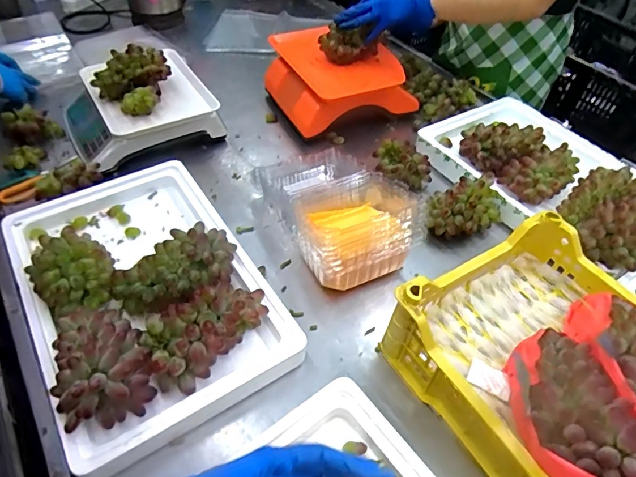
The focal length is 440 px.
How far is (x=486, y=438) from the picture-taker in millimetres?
506

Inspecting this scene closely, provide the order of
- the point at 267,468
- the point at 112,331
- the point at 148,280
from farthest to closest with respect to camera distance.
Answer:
the point at 148,280 > the point at 112,331 > the point at 267,468

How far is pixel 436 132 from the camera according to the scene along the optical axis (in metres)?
0.920

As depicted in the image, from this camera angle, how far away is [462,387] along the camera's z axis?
488mm

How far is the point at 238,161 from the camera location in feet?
2.844

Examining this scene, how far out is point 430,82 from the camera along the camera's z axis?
1.038 m

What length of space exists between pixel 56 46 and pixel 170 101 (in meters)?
0.518

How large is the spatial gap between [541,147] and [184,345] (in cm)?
73.6

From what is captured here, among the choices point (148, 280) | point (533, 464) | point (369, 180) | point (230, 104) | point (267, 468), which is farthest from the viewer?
point (230, 104)

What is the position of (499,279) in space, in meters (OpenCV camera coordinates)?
(0.264, 0.059, 0.641)

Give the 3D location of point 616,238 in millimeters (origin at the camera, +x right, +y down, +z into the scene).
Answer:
(439, 0, 653)

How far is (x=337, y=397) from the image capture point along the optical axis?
0.526 meters

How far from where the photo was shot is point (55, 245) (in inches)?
22.61

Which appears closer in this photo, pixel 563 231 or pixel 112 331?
pixel 112 331

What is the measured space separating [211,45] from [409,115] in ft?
1.933

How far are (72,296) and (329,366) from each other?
350 mm

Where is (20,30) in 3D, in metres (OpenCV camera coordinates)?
(-0.849, -0.594, 1.225)

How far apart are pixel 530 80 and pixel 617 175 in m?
0.393

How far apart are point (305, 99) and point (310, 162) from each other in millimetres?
146

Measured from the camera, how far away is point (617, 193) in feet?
2.403

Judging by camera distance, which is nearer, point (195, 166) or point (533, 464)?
point (533, 464)

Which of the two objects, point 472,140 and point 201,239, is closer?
point 201,239

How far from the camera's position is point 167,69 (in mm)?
852
